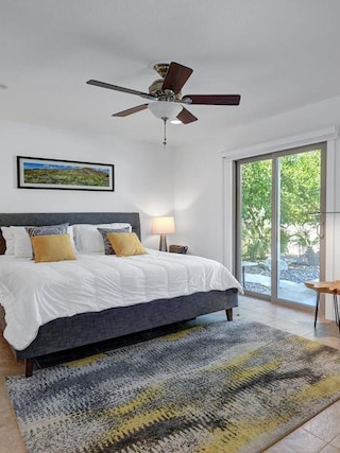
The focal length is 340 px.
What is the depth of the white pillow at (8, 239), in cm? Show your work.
Opposite edges: (7, 226), (9, 255)
Physical span ≈ 36.3 cm
Span in the image = √((9 - 7)² + (255 - 226)²) = 29 px
Depth = focal length × physical span / span in the image = 340 × 36.3 / 29 = 425.6 cm
